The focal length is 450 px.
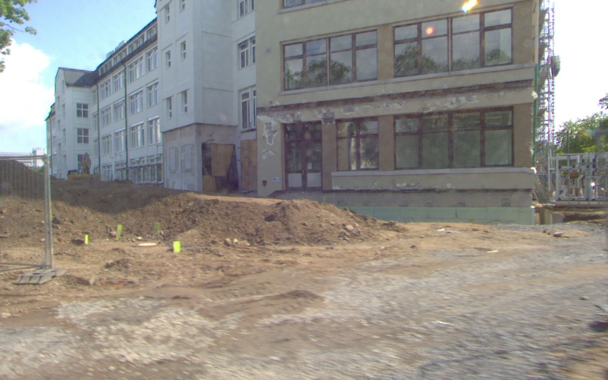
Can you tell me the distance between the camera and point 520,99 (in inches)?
788

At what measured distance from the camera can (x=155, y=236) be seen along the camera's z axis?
40.7ft

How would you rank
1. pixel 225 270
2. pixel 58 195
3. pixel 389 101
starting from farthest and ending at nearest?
pixel 389 101, pixel 58 195, pixel 225 270

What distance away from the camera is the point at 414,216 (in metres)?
21.8

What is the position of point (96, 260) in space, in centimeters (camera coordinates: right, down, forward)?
(-392, 128, 831)

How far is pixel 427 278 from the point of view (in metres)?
7.85

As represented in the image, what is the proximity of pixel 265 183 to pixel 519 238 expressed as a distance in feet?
46.5

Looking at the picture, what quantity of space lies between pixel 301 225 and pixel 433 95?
472 inches

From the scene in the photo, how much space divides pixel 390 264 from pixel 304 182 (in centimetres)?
1521

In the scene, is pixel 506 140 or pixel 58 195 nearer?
pixel 58 195

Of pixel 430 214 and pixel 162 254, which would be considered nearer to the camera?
pixel 162 254

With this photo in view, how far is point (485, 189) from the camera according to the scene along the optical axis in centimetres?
2057

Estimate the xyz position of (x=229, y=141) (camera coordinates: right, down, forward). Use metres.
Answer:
(-6.18, -3.81, 37.17)

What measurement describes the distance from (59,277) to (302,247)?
574 cm

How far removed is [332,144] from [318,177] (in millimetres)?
1798

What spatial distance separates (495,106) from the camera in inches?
802

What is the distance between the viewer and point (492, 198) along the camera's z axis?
2056 cm

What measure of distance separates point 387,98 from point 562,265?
14379mm

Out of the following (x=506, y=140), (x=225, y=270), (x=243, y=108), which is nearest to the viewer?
(x=225, y=270)

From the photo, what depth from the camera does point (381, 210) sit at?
22380 millimetres

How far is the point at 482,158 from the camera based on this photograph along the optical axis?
20.9 metres

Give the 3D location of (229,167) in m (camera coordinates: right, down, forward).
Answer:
(-6.11, -1.73, 36.78)

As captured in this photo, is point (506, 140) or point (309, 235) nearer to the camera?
point (309, 235)
